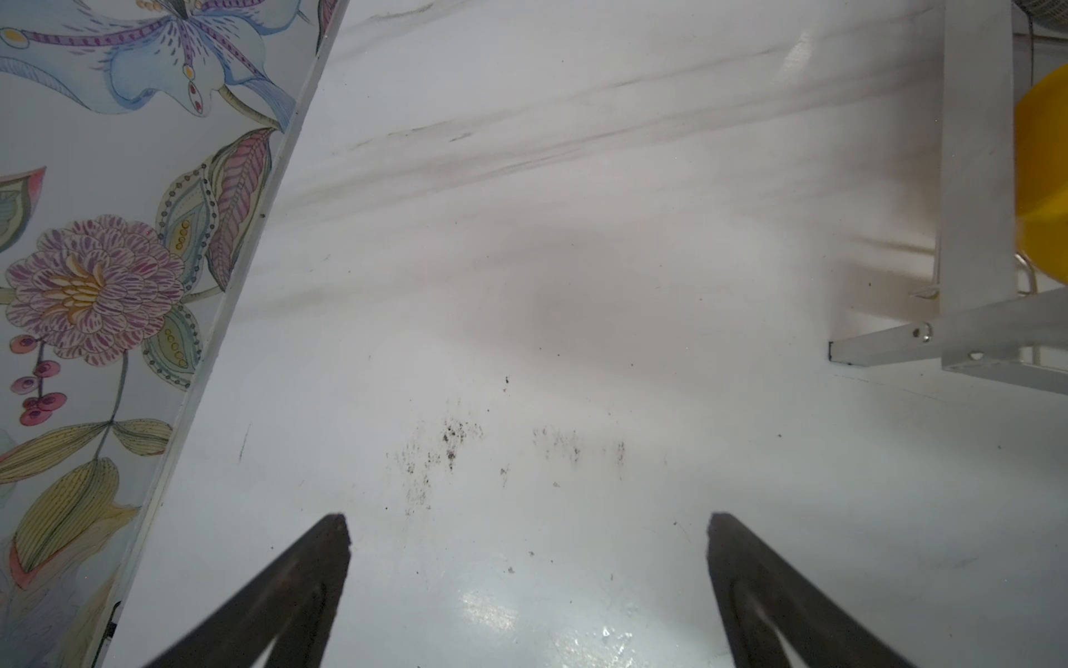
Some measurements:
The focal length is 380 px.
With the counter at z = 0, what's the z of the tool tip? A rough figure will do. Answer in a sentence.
I'd estimate 12 centimeters.
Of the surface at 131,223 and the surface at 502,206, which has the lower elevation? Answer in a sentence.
The surface at 502,206 is lower.
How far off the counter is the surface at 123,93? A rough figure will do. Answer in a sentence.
It's 6 centimeters up.
